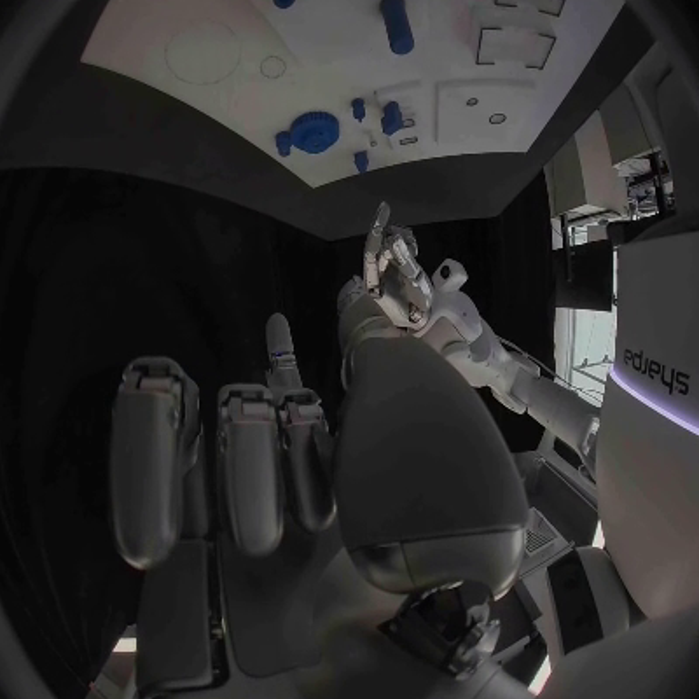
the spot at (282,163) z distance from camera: 306 mm
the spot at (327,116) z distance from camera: 224 mm
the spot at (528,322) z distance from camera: 1187 mm
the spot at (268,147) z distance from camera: 262 mm
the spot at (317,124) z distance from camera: 226 mm
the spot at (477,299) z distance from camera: 1368 mm
